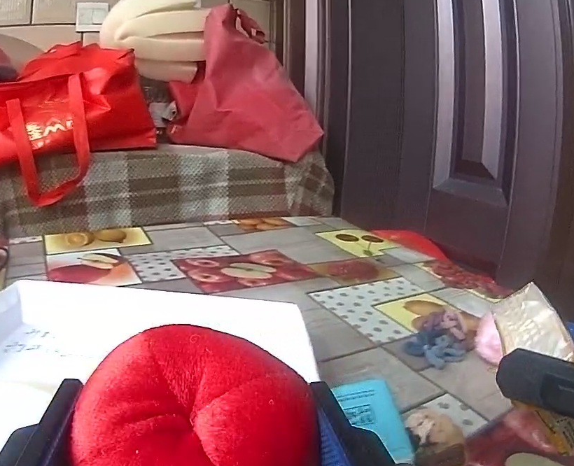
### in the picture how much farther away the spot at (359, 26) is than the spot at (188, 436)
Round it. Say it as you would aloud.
eighty-four centimetres

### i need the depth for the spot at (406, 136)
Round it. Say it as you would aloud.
one hundred four centimetres

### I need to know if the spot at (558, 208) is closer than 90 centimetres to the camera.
yes

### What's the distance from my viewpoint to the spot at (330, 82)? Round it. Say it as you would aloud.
one hundred centimetres

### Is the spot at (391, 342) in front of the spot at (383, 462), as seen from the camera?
no

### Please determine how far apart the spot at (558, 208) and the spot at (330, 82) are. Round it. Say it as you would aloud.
sixty-one centimetres

